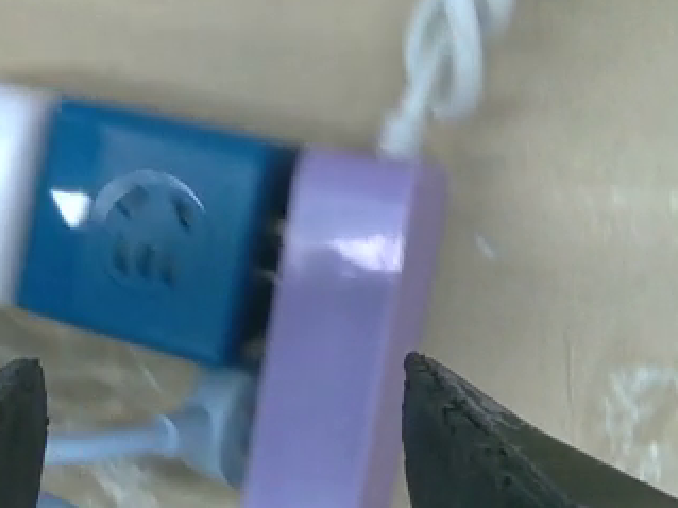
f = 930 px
If this photo were mirrored horizontally, which would appear on the right, the blue cube socket or the purple power strip?
Answer: the blue cube socket
If the photo is flipped horizontally, on which side of the purple power strip would the blue cube socket appear: left or right?
Answer: right
